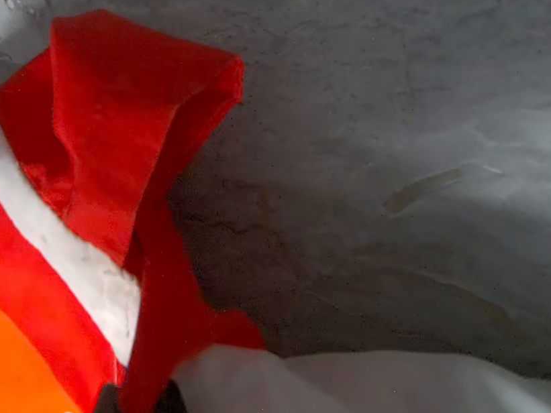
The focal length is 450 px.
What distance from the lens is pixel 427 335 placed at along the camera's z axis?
176 mm

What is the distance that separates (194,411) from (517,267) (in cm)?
10.9

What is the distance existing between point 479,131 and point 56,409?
0.171 m

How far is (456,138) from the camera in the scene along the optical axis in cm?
16.5

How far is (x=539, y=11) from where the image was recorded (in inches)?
6.14

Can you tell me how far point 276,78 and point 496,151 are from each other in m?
0.071

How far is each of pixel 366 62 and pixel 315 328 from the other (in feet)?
0.301

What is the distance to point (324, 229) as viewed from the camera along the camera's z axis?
17.8 centimetres

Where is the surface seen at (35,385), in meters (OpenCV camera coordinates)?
(-0.089, 0.064, 0.159)

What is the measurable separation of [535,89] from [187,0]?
119 millimetres

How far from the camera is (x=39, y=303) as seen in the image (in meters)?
0.145

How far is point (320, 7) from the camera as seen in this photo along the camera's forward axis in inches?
6.60

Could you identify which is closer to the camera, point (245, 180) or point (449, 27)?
point (449, 27)

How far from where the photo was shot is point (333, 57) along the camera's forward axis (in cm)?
16.9

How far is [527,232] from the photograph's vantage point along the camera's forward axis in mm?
165

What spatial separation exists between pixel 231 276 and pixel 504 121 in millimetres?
103

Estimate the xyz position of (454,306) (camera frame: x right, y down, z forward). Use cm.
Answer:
(5.3, 2.8, 17.2)

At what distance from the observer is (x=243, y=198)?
18.3 centimetres

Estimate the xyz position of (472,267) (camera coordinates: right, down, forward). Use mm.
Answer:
(58, 16, 170)
